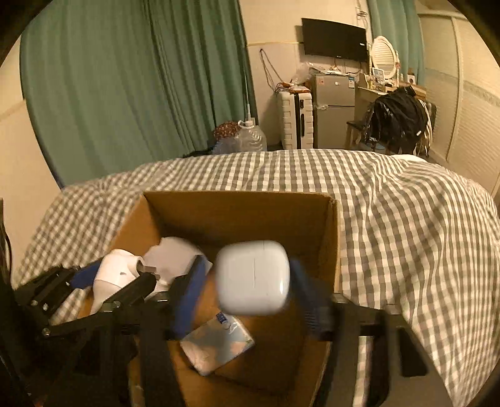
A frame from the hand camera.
### Which lies at a shorter distance from the camera: the white earbud case or the open cardboard box?
the white earbud case

### Quick one: is the white earbud case under 8 cm wide? Write 1 for yes and 0 for no.
1

### Depth of the checked bed cover from the viewer?
19.1 cm

### Camera distance of the tissue pack?
16.1 cm

